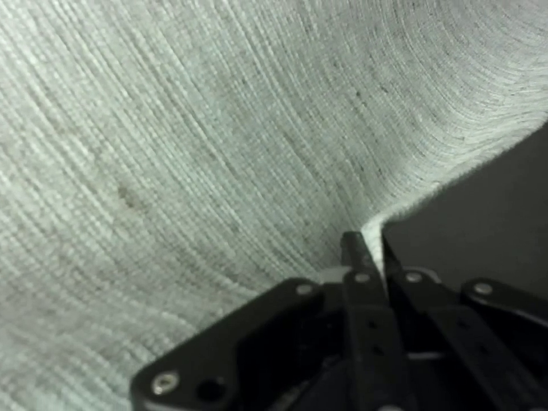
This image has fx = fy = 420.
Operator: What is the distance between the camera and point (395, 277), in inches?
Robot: 5.0 in
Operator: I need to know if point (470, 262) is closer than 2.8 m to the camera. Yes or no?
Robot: yes
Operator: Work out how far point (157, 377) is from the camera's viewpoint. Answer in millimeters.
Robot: 88 mm
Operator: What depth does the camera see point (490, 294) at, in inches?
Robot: 4.6 in
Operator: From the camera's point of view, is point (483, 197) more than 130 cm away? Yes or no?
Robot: yes
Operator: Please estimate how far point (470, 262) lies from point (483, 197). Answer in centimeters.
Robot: 35.1 cm
